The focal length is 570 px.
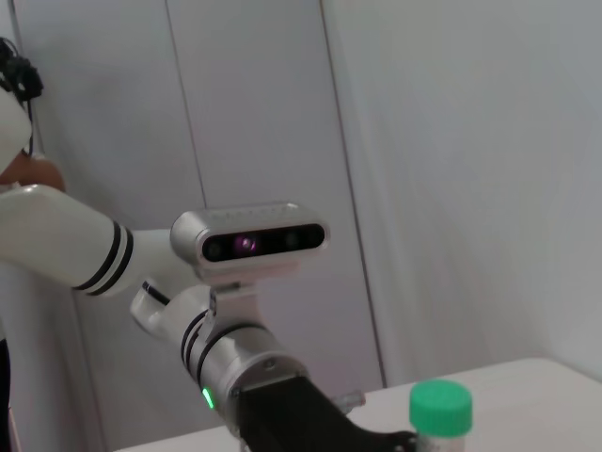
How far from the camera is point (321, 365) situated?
2034mm

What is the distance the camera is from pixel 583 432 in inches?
23.70

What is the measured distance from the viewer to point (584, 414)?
25.28 inches

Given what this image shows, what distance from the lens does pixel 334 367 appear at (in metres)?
2.041

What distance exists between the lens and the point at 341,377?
204.7 cm
